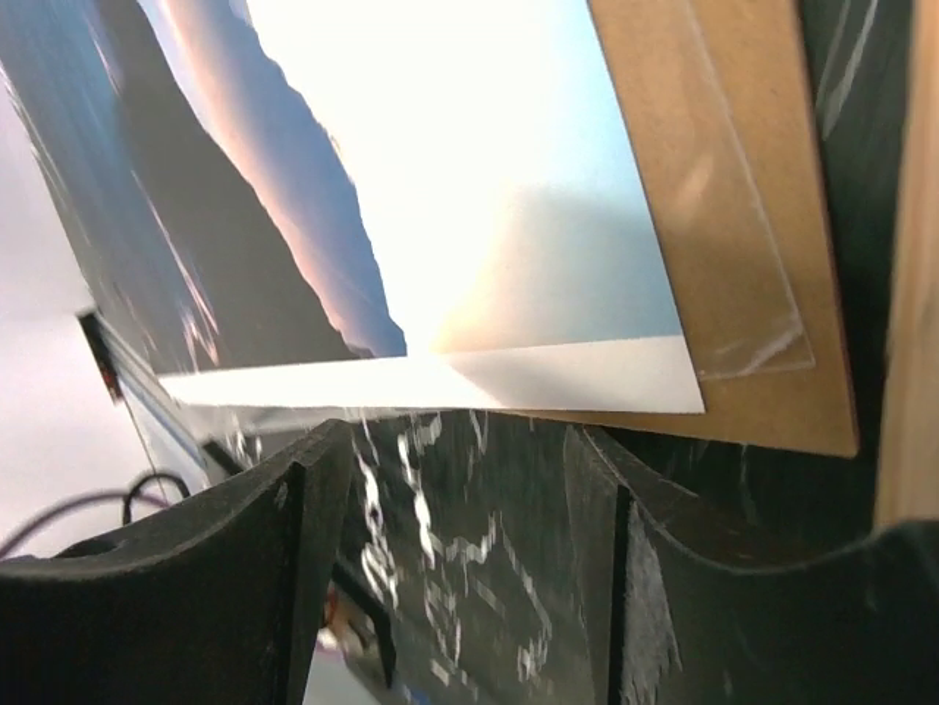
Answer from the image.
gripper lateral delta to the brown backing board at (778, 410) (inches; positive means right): +2.3
